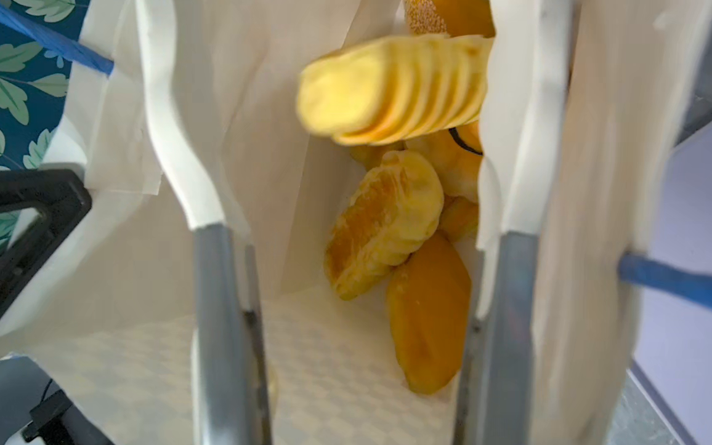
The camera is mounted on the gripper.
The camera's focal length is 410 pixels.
Query: Do you have the fake bread in sight? (Y/N)
Result: Y.
Query: Point (420, 6) is less than 15cm from camera, true? (Y/N)
Result: N.
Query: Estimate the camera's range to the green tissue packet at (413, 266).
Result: I don't see any green tissue packet in this image.
Query: Locate a ridged loaf with one point.
Result: (393, 89)
